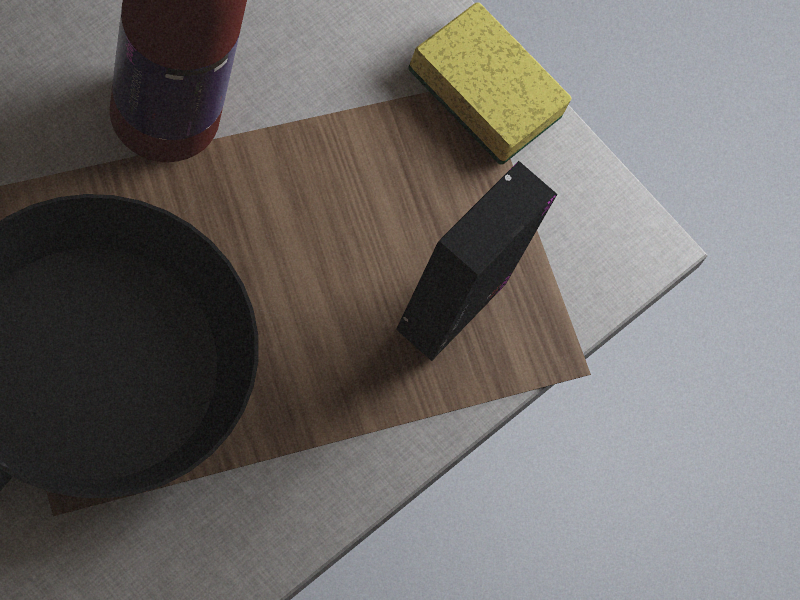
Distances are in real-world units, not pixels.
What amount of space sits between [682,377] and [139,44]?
105.2 centimetres

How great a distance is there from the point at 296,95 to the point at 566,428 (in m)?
0.758

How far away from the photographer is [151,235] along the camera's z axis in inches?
66.60

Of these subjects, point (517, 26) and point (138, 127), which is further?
point (517, 26)

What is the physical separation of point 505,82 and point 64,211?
373 millimetres

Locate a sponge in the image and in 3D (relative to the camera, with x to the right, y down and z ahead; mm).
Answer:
(489, 83), at (72, -174, 1783)

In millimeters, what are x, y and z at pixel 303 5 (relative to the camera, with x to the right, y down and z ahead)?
(-79, -242, 1820)

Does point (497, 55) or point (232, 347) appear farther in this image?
point (497, 55)

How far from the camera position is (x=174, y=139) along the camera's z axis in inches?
67.22

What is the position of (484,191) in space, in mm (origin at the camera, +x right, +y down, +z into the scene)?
(68, -87, 1784)

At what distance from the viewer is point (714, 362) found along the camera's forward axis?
248.9 cm

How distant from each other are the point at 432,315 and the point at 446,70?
0.757ft

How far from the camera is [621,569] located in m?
2.377

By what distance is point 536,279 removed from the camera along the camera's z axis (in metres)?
1.762

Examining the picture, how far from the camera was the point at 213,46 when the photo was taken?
5.191 feet

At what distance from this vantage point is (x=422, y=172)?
1.780 meters

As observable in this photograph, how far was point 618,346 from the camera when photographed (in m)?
2.476
